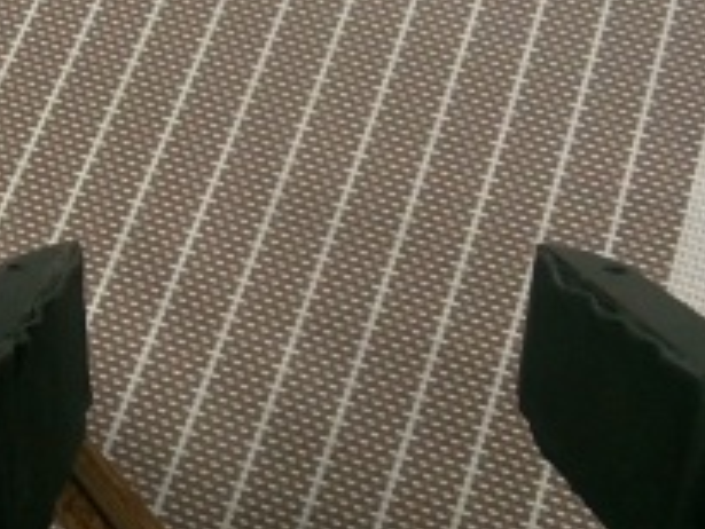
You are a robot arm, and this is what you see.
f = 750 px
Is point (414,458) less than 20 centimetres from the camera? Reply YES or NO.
YES

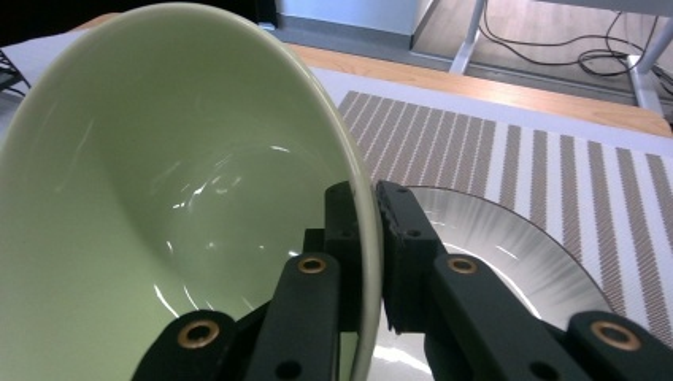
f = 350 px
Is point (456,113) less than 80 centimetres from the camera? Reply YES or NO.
YES

